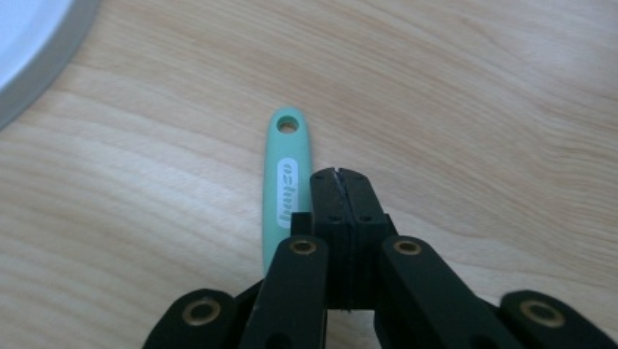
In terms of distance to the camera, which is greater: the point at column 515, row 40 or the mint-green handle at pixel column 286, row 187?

the point at column 515, row 40

